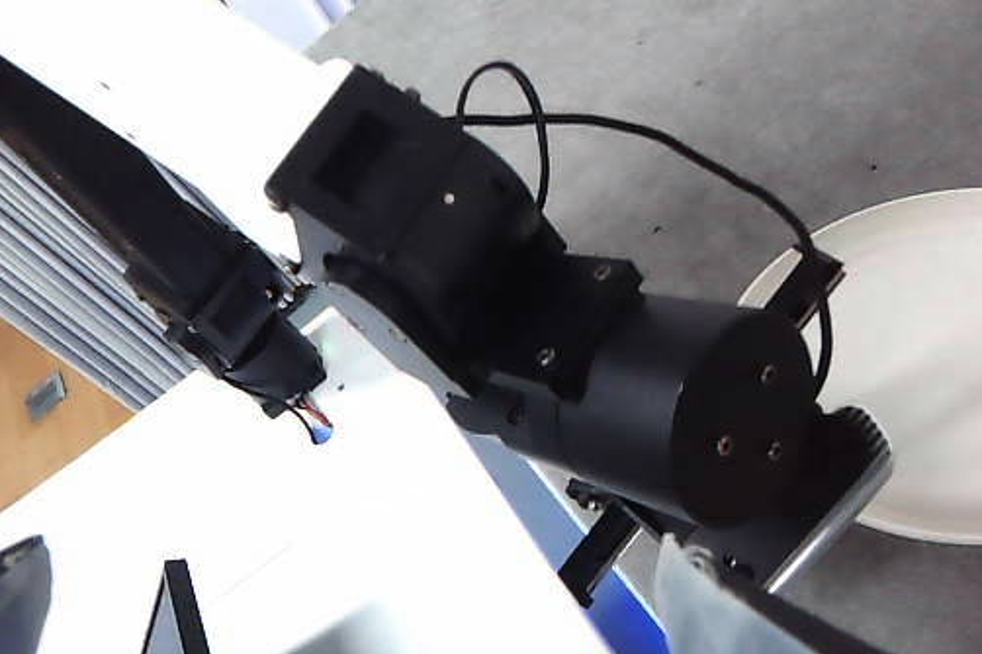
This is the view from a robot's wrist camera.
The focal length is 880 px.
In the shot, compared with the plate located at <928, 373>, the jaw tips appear lower.
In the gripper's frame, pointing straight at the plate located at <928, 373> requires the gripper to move down.
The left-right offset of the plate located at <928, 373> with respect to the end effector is 26.8 centimetres to the right.
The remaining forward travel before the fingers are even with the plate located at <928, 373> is 28.7 centimetres.
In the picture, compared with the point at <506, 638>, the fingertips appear higher.
